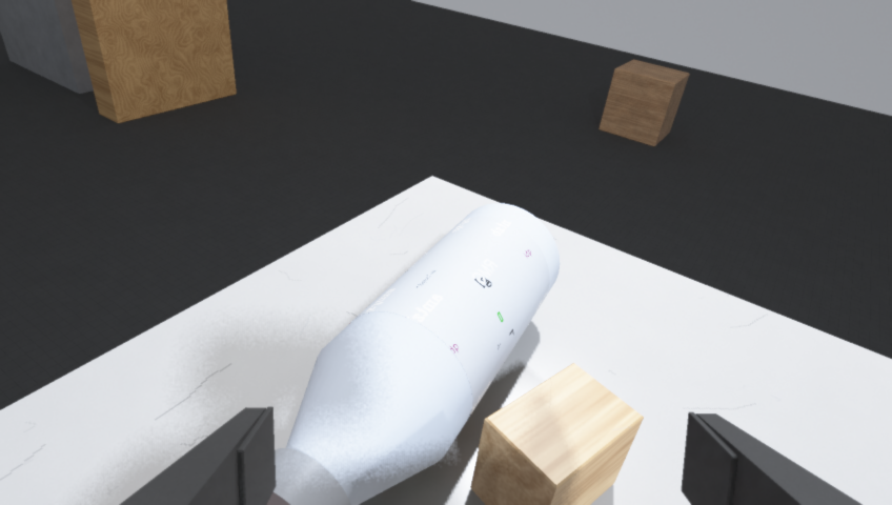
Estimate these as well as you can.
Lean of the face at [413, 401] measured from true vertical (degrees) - 43°
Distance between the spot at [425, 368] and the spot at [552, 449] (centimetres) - 4.5 centimetres
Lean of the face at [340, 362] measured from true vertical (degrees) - 55°
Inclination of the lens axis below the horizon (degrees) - 33°
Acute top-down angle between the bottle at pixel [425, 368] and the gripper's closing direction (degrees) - 62°
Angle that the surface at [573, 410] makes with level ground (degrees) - 0°
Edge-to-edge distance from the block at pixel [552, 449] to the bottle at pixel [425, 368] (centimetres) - 0.8 centimetres
